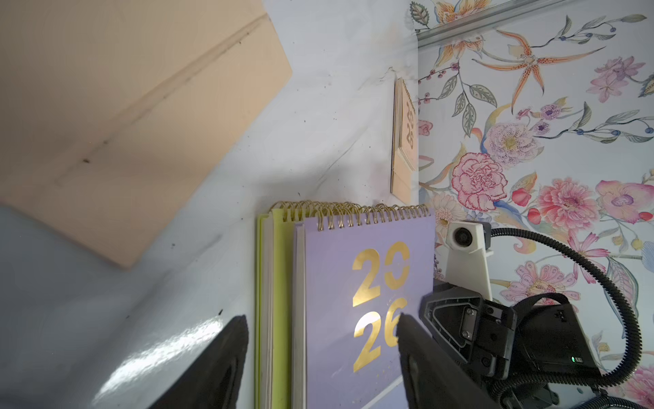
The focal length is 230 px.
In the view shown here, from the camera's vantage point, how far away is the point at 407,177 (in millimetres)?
509

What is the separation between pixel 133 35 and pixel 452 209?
0.759m

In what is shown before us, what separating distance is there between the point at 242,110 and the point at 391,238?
131 mm

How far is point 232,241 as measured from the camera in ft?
0.422

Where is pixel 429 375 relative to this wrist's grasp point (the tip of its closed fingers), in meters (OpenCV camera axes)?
(0.032, 0.000, -0.025)

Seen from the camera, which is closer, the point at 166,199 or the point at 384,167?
the point at 166,199

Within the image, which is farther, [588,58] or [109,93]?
[588,58]

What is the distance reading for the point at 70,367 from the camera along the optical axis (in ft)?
0.246

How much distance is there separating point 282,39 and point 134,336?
0.182 metres

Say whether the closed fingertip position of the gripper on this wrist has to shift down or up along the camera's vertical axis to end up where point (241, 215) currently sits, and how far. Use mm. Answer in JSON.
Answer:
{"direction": "up", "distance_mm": 42}

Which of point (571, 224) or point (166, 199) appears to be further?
point (571, 224)

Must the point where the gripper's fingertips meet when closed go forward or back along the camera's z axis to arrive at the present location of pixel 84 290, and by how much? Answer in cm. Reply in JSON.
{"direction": "back", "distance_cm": 1.7}

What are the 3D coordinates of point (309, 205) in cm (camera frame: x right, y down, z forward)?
(-1.2, 0.4, 18.5)

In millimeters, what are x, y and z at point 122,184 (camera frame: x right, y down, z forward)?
(-75, -5, 85)

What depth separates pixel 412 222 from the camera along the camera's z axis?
188 mm

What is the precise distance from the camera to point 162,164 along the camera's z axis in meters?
0.097

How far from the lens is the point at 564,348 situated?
8.82 inches

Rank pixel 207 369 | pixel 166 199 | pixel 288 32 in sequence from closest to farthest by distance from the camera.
pixel 207 369 → pixel 166 199 → pixel 288 32

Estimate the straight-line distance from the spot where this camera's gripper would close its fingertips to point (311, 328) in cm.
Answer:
4.3

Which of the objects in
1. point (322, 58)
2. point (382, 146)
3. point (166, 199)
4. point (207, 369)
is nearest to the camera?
point (207, 369)

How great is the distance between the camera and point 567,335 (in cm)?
22.5

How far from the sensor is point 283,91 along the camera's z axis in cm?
16.6

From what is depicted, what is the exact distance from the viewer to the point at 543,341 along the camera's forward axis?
0.233 metres

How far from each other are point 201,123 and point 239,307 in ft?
0.315

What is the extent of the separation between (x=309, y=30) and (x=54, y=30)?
166 mm

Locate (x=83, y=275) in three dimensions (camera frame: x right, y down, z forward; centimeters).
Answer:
(-8.2, 2.4, 7.8)

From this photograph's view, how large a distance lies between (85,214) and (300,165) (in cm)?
12.5
